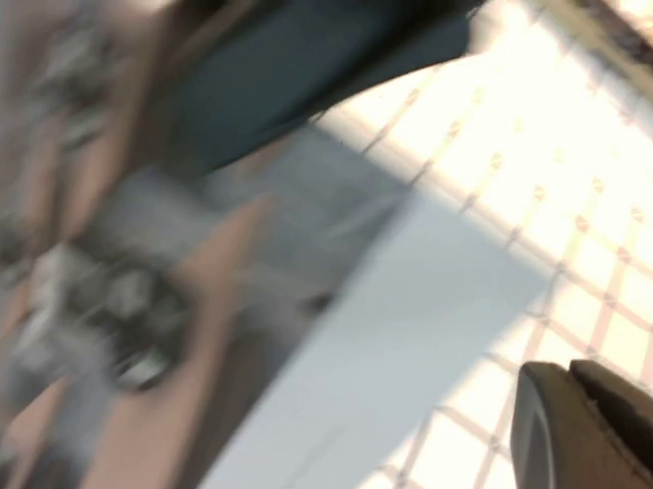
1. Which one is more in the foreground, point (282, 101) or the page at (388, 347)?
point (282, 101)
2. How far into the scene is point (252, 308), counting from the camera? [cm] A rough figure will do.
35
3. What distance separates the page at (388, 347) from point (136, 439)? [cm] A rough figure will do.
15
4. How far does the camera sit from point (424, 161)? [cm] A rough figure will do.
45
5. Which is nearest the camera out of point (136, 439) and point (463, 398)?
point (136, 439)
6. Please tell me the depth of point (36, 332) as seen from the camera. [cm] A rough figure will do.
30
